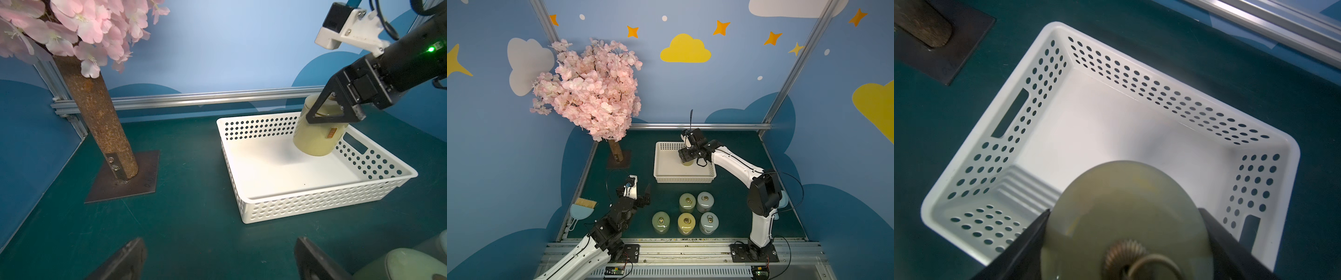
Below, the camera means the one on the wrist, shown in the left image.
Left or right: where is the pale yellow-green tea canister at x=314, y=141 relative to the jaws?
Right, judging by the image.
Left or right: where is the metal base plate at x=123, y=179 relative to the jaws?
Left, judging by the image.
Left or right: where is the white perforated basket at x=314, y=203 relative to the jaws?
Right, judging by the image.
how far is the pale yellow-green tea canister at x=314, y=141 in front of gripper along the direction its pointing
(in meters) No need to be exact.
Approx. 0.20 meters.
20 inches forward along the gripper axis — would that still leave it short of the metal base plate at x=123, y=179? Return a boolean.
false
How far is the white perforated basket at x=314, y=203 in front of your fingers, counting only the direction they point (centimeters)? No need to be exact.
Approximately 15 centimeters.
